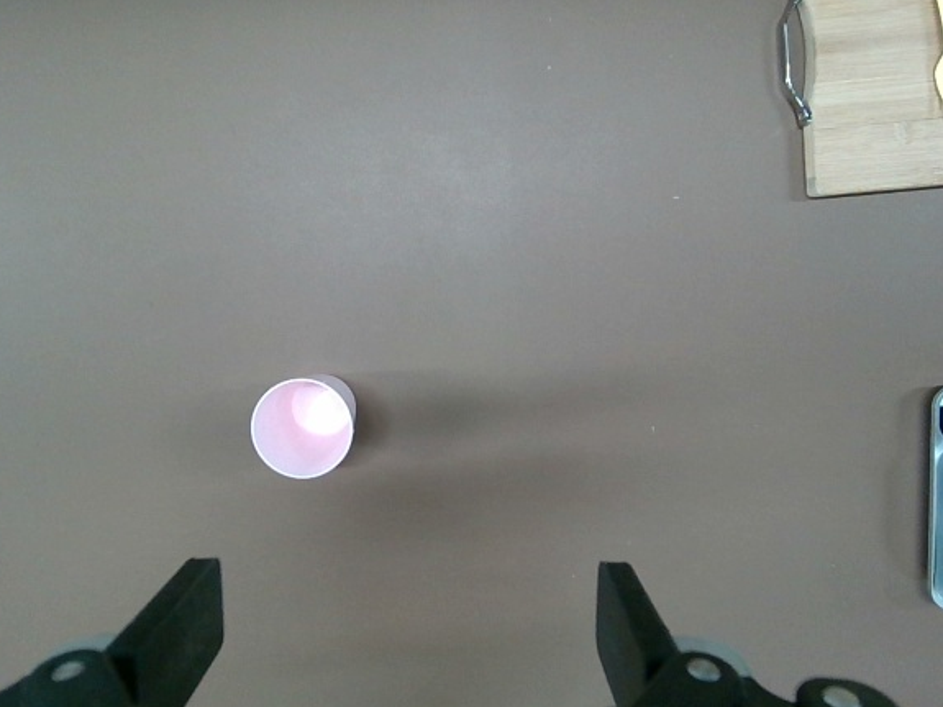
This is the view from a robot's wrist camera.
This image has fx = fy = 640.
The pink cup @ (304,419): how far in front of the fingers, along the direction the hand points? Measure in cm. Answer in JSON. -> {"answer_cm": 38}
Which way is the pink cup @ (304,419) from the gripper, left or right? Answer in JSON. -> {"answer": "left"}
